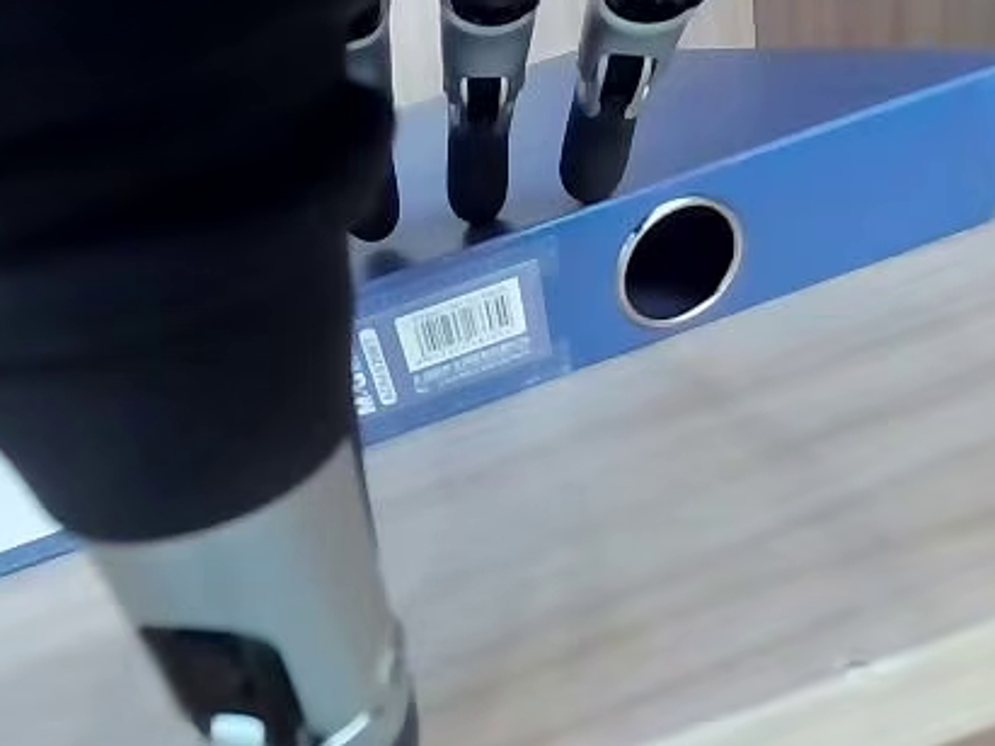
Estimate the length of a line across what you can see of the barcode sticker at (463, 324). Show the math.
True size ≈ 2.6 cm
Opposite edges: (403, 346), (522, 304)
Size in pixels = sqrt((522 - 403)^2 + (346 - 304)^2) = 126 px
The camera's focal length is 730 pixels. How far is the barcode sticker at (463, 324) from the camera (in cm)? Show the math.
Distance = focal length * true size / size in pixels = 730 * 2.6 / 126 = 15.1 cm
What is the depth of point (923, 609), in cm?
8.0
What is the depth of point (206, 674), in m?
0.058
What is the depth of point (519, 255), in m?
0.147
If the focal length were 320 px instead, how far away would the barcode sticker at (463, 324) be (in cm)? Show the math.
Distance = focal length * true size / size in pixels = 320 * 2.6 / 126 = 6.6 cm
